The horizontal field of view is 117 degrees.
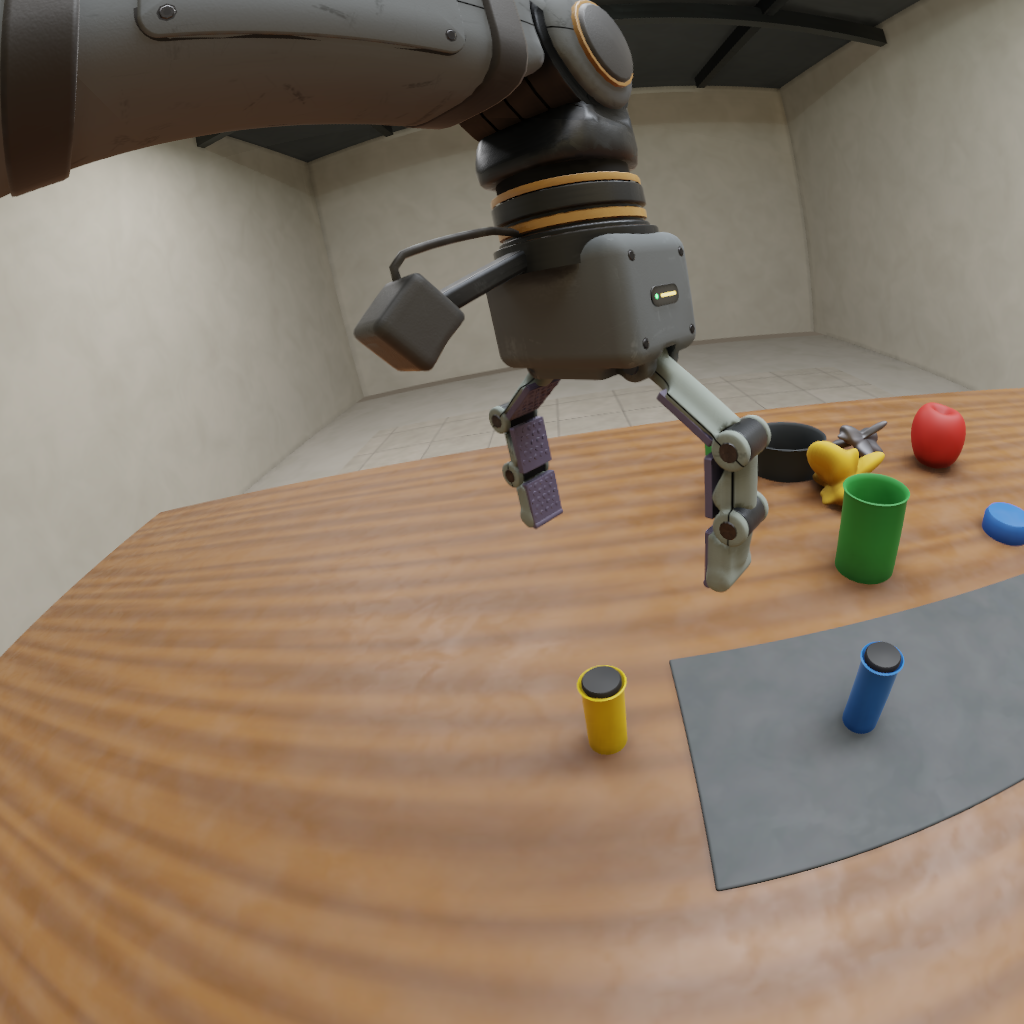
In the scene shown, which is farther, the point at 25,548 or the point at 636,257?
the point at 25,548

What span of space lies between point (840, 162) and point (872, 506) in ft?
20.059

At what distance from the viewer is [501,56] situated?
0.107 m

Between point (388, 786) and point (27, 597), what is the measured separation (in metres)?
2.803

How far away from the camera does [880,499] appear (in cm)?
41.1

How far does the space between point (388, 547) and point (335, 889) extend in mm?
467

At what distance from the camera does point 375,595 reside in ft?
1.850

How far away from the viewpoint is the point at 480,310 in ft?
19.735

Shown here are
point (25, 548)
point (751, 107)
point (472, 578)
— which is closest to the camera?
point (472, 578)

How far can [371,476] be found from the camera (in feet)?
3.115

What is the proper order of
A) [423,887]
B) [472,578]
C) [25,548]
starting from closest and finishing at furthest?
[423,887], [472,578], [25,548]

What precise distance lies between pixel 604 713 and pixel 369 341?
0.846ft

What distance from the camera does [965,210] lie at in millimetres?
2293

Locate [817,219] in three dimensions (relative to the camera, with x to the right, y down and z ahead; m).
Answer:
(3.814, -3.651, 4.701)

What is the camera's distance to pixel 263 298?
4288 millimetres

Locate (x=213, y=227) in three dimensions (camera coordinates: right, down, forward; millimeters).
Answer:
(-2677, -2552, 3435)

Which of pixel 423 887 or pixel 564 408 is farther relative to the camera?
pixel 564 408

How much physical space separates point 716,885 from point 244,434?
14.885 ft

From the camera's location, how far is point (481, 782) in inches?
12.48

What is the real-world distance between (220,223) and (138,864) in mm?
4999

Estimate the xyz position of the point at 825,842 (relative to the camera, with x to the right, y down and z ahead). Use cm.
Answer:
(18.5, 19.5, 21.0)

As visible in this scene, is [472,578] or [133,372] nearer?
[472,578]

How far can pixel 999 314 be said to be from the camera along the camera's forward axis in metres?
2.331
